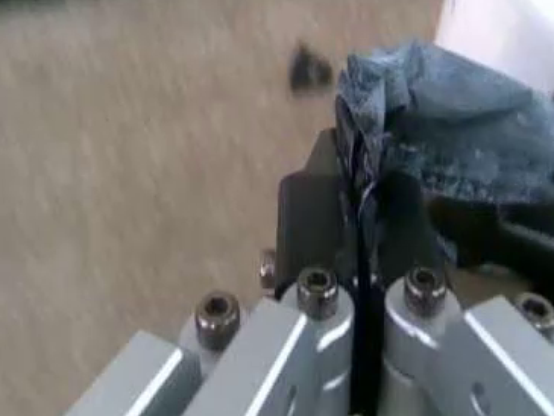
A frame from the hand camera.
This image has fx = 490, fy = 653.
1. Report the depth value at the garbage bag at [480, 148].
5.1 inches
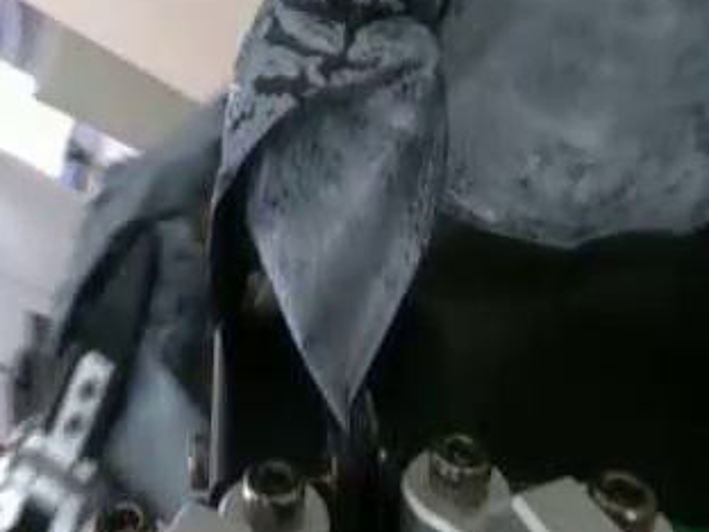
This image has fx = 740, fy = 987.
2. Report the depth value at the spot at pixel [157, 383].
9.5 inches
